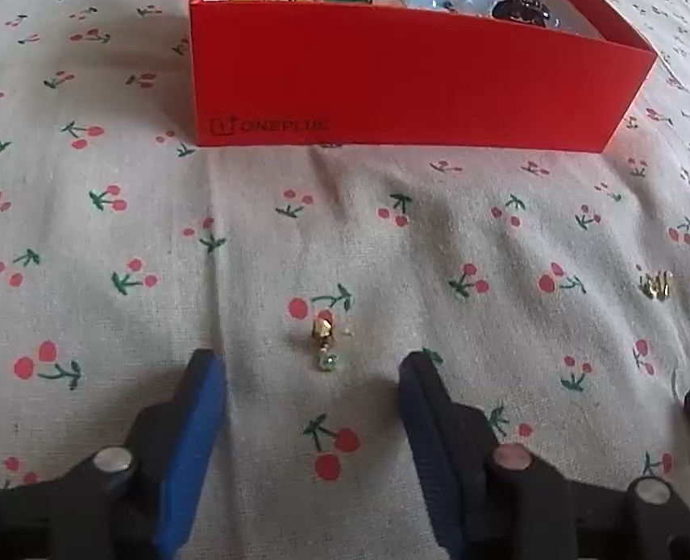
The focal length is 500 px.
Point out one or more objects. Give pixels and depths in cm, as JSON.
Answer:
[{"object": "cherry-print cloth", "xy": [8, 187], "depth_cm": 12.9}]

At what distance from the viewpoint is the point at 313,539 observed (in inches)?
3.90

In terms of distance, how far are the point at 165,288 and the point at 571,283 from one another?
0.125 m

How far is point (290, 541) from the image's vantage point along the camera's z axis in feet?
0.321

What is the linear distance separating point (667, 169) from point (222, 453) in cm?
21.9

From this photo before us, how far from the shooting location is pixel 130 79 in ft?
0.557

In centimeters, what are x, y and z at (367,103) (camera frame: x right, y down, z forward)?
(0.8, -5.9, 16.0)

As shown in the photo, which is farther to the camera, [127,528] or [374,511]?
[374,511]

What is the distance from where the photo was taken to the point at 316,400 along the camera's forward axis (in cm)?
11.9

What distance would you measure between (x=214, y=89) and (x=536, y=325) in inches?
4.85

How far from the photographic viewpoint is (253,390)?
117mm

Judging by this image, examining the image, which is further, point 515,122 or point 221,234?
point 515,122

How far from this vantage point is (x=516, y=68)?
0.154m

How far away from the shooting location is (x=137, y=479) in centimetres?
7.2

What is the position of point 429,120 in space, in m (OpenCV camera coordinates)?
(0.031, -0.057, 0.170)

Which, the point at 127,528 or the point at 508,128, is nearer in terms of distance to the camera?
the point at 127,528

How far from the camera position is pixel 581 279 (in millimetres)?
154
